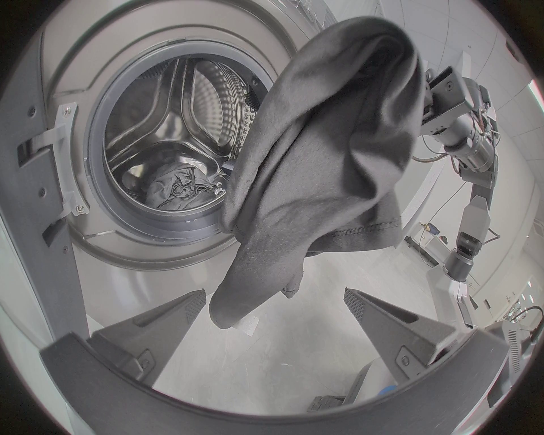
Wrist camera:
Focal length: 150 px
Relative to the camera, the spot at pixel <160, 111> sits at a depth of 29.2 cm.
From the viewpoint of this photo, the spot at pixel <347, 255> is 103.6 cm away.
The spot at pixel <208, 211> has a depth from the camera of 34.1 cm.
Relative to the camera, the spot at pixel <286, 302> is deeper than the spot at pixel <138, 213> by 37.1 cm.
